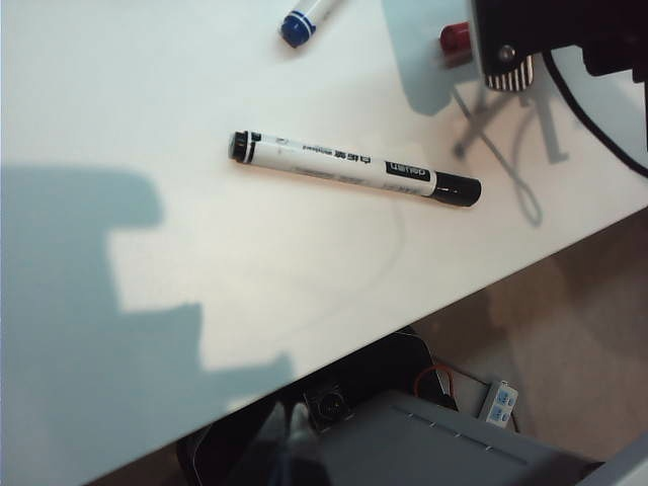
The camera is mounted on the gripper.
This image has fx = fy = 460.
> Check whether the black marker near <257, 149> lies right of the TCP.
no
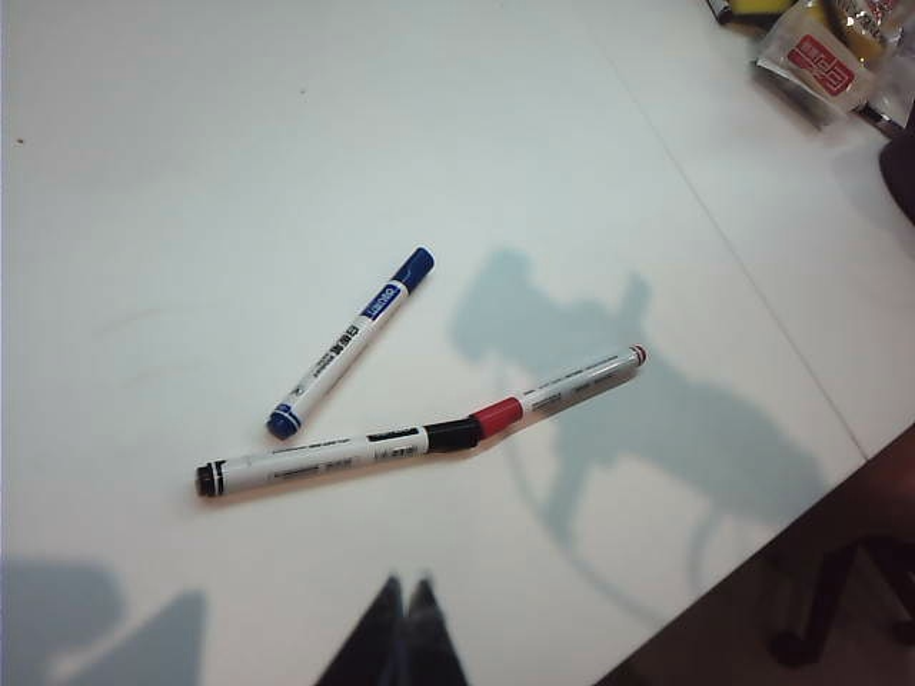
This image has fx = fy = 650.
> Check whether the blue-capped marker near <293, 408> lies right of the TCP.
no
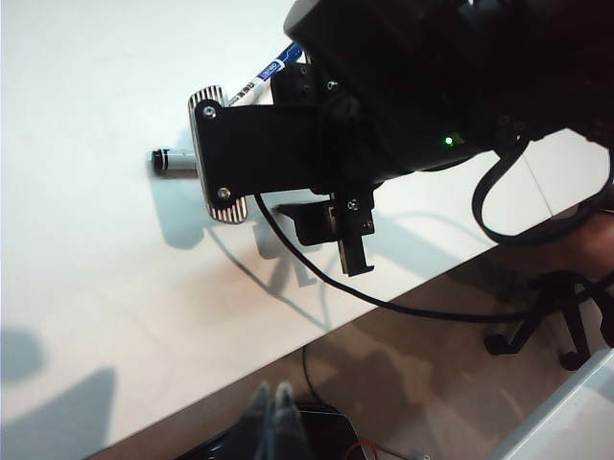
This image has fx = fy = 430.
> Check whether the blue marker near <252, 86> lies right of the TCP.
no
